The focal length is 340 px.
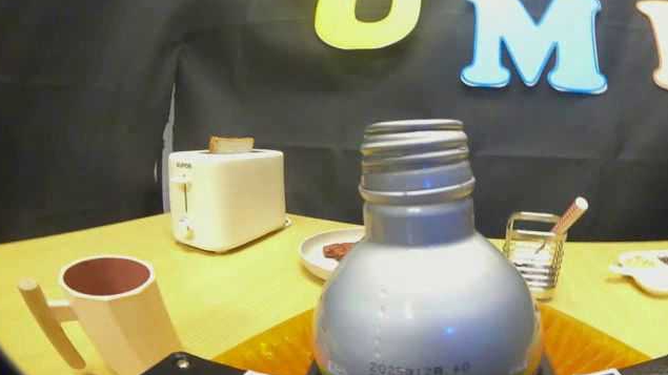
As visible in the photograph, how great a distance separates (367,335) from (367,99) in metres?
0.71

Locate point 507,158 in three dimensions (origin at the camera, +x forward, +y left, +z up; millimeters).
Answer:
(628, -346, 66)

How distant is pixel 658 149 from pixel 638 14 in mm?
377

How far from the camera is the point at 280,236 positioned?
2.062 ft

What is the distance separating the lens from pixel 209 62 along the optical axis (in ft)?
3.03

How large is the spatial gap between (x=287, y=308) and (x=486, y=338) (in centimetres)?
34.3

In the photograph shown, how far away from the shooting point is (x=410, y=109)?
2.296ft

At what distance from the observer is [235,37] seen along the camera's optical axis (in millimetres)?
879

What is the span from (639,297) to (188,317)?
52.4 cm

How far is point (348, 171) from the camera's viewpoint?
0.77 metres

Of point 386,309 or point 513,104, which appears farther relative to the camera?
point 513,104

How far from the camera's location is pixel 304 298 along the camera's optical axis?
39.9 cm

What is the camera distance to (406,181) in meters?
0.08

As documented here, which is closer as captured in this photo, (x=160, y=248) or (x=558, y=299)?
(x=558, y=299)

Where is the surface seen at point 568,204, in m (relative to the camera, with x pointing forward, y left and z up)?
(0.584, -0.470, -0.048)

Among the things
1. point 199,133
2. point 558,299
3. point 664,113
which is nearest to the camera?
point 558,299

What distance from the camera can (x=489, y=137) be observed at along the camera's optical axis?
0.64m
